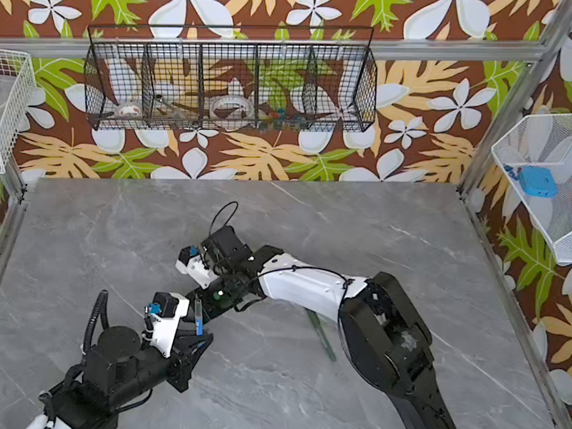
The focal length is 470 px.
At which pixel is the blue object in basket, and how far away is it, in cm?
(536, 179), 87.5 cm
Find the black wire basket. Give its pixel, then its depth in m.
(266, 80), 0.995 m
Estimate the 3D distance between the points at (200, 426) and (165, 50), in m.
0.72
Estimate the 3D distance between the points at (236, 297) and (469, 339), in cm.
50.6
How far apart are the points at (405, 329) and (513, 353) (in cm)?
50.1
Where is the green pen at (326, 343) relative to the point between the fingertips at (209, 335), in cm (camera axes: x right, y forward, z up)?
23.4, 15.8, -5.0
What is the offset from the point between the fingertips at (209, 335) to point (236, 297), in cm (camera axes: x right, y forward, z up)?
4.8, 7.3, 5.4
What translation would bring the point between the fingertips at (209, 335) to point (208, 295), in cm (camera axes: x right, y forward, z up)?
-0.4, 10.5, 5.3
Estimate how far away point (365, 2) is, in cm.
89.3
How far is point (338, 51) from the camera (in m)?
0.94
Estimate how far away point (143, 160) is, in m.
1.22
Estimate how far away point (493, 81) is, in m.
1.03
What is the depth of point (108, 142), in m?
1.16
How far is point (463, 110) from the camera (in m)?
1.09
